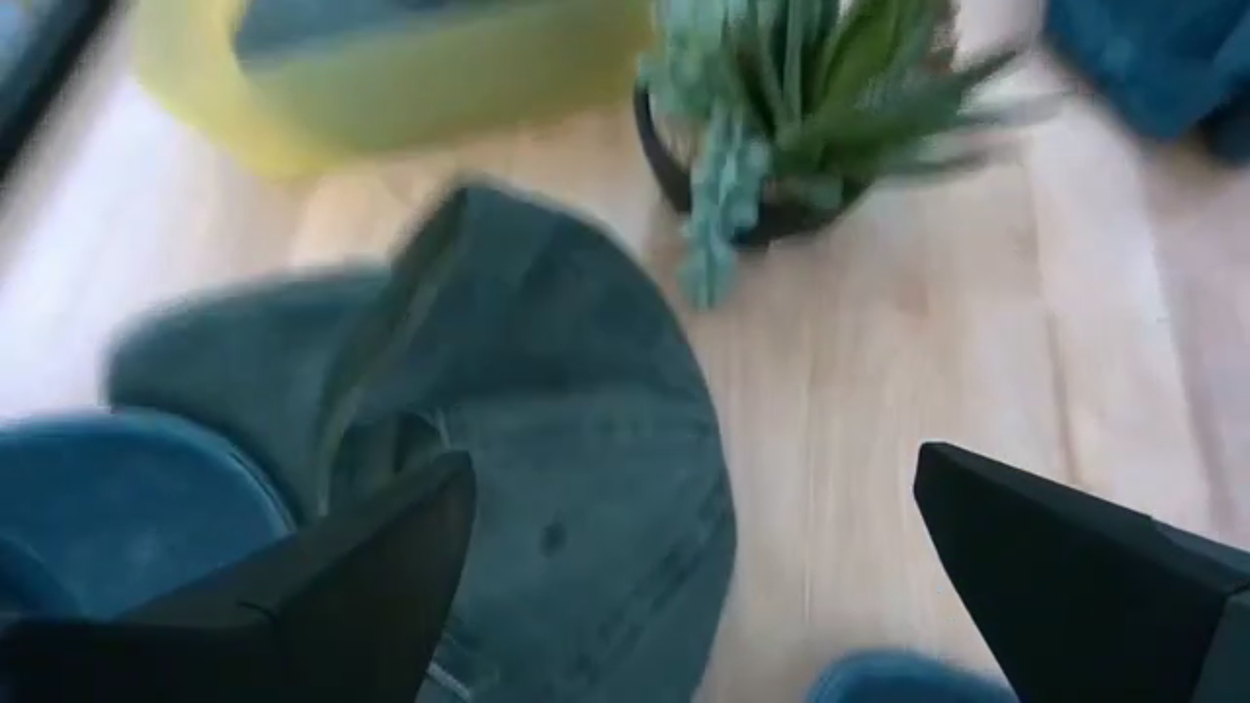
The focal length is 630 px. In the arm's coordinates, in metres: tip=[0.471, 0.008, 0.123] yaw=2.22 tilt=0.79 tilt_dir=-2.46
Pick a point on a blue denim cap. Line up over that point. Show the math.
Blue denim cap: pixel (497, 348)
Where the gripper would land: (673, 558)
Gap right in the image ≈ -0.058 m
Gap up in the image ≈ 0.066 m
Image right, in the arm's axes = (cos(yaw), sin(yaw)) = (cos(2.22), sin(2.22)) = (-0.605, 0.797)
Image up, in the arm's axes = (-sin(yaw), cos(yaw)) = (-0.797, -0.605)
Move = gap right * image right + gap up * image up = -0.058 * (-0.605, 0.797) + 0.066 * (-0.797, -0.605) = (-0.018, -0.086) m
Target = tip + move = (0.471, 0.008) + (-0.018, -0.086) = (0.453, -0.078) m
Length of the move = sqrt((-0.018)^2 + (-0.086)^2) = 0.088 m
Lined up before moving (within 0.02 m)? 0.088 >= 0.02, so no
